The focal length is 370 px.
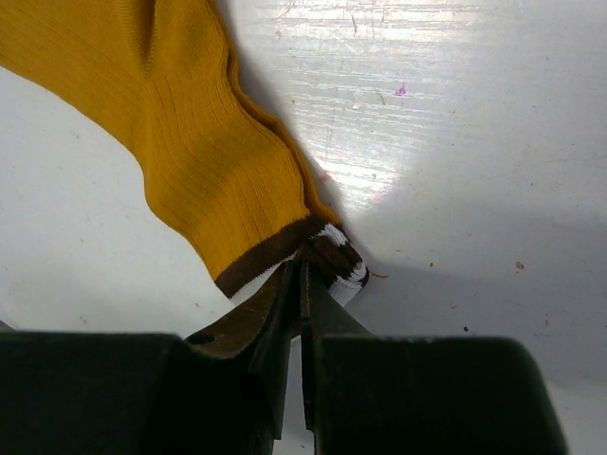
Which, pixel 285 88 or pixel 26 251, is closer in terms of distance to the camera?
pixel 285 88

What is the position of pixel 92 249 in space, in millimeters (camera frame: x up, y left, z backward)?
(-17, 149, -253)

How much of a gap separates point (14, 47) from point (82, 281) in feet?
0.52

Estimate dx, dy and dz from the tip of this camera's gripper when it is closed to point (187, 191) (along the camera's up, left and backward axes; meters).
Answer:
(0.034, 0.051, -0.020)

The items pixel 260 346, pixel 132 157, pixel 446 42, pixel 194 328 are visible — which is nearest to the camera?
pixel 260 346

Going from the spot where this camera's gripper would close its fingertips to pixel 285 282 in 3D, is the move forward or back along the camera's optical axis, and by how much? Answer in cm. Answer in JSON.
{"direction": "back", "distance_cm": 3.2}

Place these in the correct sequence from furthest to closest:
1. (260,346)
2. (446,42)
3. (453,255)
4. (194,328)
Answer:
(194,328)
(453,255)
(446,42)
(260,346)

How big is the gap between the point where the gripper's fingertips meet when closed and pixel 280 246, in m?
0.01

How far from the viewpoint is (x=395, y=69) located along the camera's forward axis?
0.12 m

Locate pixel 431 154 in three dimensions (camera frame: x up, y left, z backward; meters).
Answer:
(0.023, -0.039, -0.120)

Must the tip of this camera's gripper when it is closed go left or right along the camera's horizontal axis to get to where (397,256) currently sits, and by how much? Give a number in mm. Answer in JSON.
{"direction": "right", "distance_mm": 37}

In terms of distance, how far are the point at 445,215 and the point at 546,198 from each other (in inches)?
1.16

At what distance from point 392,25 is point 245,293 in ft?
0.42

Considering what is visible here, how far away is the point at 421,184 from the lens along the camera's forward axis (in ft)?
0.41

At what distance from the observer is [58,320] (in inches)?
12.91

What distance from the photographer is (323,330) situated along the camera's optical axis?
8.1cm

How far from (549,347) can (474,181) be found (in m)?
0.06

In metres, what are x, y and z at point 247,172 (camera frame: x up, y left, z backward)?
(0.022, 0.026, -0.154)

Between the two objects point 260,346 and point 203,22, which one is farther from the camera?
point 203,22

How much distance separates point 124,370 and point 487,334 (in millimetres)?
129

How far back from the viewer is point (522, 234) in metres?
0.11

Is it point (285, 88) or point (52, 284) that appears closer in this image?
point (285, 88)

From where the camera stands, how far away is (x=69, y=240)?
10.44 inches

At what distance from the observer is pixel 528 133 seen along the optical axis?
0.342ft

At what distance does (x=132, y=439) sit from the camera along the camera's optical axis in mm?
29

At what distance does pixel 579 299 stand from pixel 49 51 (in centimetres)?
25.3

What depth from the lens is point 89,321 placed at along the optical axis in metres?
0.30
